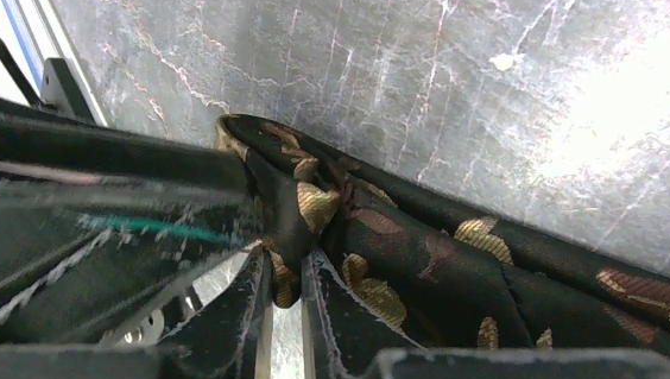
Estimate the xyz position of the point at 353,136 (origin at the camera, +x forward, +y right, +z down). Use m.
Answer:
(0.146, 0.005, -0.015)

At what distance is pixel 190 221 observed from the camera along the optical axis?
0.12 meters

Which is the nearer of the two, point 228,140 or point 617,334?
point 617,334

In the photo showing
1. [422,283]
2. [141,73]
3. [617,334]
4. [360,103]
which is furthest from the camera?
[141,73]

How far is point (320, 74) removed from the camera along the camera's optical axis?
15.3 cm

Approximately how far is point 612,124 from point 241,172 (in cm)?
8.6

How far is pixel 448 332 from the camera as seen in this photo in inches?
4.35

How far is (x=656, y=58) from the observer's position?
9.4cm

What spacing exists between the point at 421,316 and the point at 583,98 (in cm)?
5.5

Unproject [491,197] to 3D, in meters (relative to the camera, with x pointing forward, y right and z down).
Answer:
(0.119, 0.035, 0.002)

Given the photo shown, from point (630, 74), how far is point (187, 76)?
0.16 m

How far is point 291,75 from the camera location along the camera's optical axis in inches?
6.38

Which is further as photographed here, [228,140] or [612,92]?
[228,140]

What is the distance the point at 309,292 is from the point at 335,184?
0.03 metres

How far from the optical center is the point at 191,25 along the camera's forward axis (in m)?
0.20

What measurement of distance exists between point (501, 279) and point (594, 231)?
2.0 cm

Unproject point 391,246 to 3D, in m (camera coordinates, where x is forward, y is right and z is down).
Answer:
(0.120, 0.013, 0.013)

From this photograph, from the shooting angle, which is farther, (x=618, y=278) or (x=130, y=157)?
(x=130, y=157)

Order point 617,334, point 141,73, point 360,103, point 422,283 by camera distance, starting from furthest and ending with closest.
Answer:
point 141,73 → point 360,103 → point 422,283 → point 617,334

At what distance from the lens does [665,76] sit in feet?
0.30

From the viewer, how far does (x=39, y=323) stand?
0.11m

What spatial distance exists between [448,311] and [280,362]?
95 mm

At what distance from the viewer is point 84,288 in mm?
110
